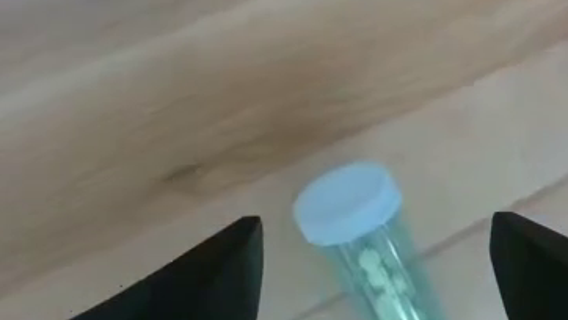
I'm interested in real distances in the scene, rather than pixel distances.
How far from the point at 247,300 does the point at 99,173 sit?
6.0 centimetres

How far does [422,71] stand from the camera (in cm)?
14.6

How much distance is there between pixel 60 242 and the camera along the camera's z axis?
0.438ft

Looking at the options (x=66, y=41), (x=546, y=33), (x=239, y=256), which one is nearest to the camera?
(x=239, y=256)

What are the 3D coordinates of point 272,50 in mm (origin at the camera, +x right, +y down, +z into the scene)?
(-3, -29, 134)

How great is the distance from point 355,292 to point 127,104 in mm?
86

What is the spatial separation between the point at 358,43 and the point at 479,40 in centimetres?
3.9

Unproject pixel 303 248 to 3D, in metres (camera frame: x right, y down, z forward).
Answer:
(0.006, 0.026, 0.150)

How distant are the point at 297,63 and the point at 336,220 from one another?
46 millimetres

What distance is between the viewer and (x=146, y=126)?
132 mm

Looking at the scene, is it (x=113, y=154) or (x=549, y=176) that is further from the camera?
(x=549, y=176)

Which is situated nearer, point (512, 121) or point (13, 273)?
point (13, 273)

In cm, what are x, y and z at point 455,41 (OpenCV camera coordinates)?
(5.1, -3.5, 14.6)

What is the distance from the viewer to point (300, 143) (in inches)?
5.60

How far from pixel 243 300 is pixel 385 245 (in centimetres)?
7.5

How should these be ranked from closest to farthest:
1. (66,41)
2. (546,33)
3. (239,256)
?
1. (239,256)
2. (66,41)
3. (546,33)

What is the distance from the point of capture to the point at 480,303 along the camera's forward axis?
0.559 feet

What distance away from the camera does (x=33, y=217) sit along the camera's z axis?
131 millimetres

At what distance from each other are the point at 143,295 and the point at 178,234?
0.069m

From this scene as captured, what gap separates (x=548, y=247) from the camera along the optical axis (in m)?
0.081

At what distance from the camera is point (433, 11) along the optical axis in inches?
5.60

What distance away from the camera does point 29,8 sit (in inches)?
4.73

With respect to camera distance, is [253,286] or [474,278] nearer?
[253,286]
